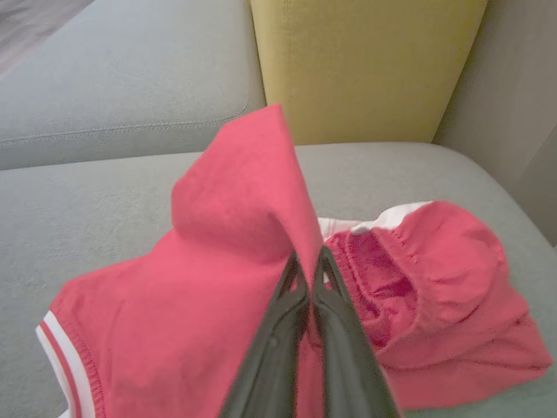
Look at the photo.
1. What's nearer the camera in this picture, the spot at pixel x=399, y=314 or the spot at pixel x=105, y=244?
The spot at pixel x=399, y=314, I think.
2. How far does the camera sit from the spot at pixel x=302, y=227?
Roughly 97 mm.
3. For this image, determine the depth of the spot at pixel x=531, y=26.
326 mm.
